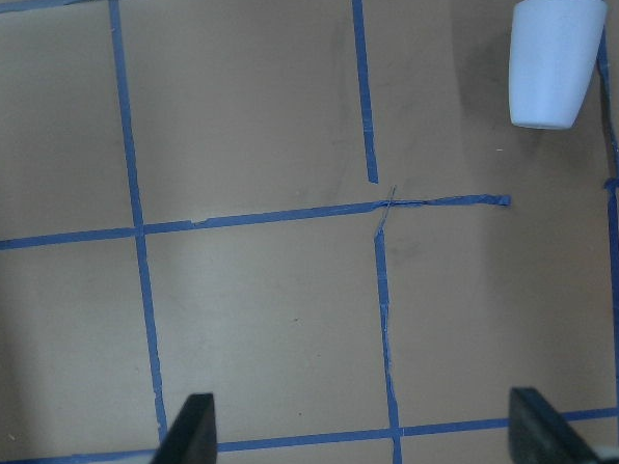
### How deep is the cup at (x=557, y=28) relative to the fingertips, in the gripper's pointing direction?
0.282 meters

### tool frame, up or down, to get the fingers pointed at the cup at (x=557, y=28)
up

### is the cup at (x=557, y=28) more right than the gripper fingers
yes

